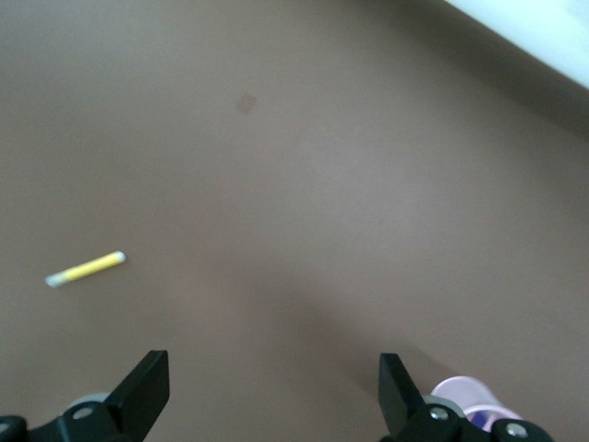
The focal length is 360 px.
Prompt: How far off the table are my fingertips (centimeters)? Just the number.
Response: 33.6

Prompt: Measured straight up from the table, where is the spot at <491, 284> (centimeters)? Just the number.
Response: 0.0

